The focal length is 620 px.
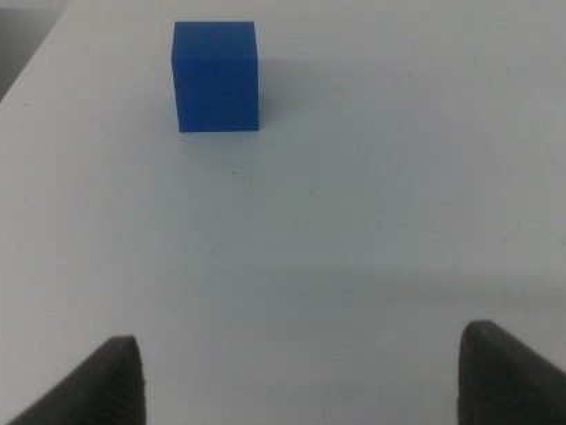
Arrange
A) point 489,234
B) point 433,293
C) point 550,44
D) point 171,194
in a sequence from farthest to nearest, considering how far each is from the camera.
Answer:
point 550,44, point 171,194, point 489,234, point 433,293

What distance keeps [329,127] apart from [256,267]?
0.442ft

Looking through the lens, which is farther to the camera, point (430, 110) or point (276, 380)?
point (430, 110)

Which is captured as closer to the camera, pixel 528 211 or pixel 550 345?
pixel 550 345

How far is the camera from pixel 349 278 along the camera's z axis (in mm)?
297

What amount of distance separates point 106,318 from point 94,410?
19.5 centimetres

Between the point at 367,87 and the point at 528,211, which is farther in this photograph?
the point at 367,87

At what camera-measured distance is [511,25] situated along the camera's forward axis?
52.4cm

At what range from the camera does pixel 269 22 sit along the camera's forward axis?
526 mm

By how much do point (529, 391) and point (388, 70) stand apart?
0.397 metres

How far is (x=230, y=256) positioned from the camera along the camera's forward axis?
1.013ft

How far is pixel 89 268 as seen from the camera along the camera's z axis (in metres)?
0.301

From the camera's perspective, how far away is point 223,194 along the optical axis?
13.66 inches

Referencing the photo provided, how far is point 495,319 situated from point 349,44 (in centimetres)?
28.6

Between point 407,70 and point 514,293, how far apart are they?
22.4 cm

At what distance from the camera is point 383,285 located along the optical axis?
11.55 inches

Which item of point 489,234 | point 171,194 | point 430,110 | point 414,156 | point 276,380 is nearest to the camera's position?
point 276,380

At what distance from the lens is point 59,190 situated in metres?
0.348

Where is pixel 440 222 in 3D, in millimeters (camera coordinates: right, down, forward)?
(84, 5, 329)

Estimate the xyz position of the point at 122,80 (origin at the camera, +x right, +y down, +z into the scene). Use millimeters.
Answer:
(-114, -94, 446)

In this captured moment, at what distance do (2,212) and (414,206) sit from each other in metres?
0.220

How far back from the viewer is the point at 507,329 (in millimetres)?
272

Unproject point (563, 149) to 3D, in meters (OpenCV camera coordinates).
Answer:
(0.172, -0.039, 0.380)
